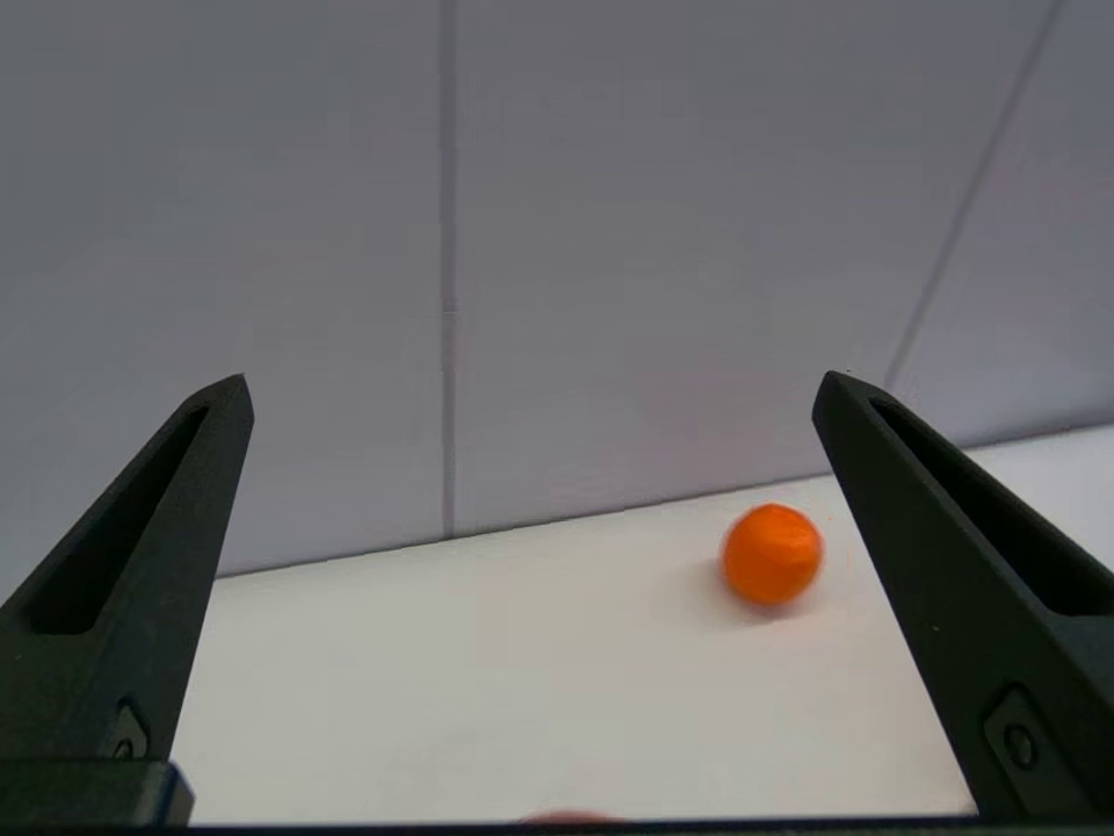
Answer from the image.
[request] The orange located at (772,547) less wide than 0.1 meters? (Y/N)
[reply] Y
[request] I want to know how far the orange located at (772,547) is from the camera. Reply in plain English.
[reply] Approximately 0.562 meters.
